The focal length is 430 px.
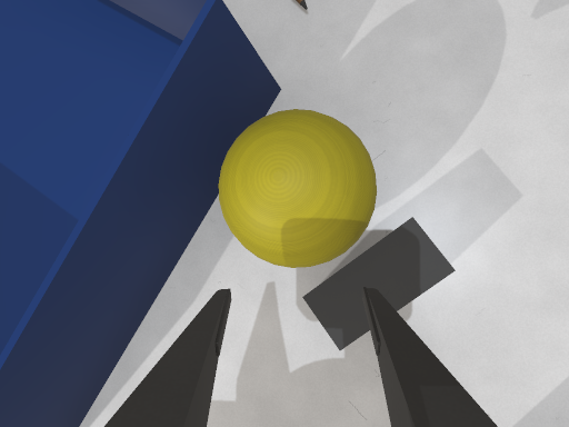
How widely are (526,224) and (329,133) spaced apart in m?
0.103

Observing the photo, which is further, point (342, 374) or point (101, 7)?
point (101, 7)

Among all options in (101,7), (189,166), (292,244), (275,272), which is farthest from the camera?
(101,7)

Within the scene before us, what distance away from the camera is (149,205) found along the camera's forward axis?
0.577 ft

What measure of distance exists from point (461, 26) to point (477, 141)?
5.7 centimetres

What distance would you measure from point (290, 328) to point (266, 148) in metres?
0.099

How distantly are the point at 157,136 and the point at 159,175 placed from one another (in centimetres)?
2.0

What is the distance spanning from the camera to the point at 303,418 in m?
0.209

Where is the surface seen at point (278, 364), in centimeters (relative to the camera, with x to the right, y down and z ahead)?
(-0.3, 7.5, 21.4)

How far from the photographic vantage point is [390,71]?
0.213 m

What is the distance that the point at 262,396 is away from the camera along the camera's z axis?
0.704ft

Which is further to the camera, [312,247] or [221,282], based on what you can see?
[221,282]

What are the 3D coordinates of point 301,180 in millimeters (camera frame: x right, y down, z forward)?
(6, -12, 152)

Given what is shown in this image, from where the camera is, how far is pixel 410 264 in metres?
0.177

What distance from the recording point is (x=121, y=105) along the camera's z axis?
9.62 inches

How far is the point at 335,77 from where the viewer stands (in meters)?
0.220

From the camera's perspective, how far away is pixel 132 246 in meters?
0.182
